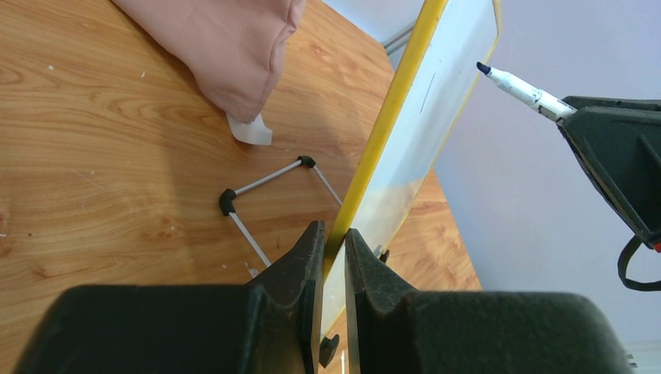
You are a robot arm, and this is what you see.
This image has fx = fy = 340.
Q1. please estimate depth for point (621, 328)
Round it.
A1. 68 centimetres

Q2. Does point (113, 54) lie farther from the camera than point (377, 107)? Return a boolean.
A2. false

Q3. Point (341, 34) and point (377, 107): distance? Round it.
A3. 16 centimetres

